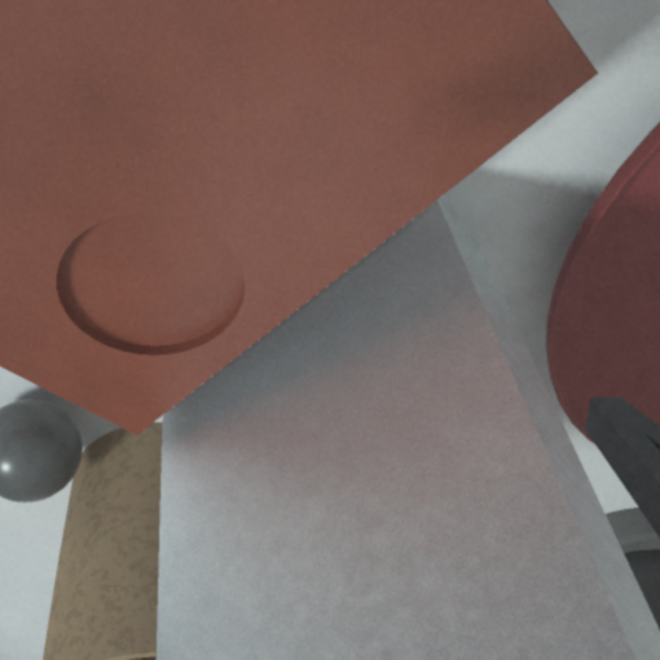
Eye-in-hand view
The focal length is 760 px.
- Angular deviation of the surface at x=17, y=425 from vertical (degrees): 10 deg
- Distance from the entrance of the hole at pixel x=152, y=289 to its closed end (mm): 4 mm
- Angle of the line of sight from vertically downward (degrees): 44 deg
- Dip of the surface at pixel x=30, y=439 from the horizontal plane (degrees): 65 deg
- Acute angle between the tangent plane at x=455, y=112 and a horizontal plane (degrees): 0 deg
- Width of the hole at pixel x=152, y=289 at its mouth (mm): 53 mm
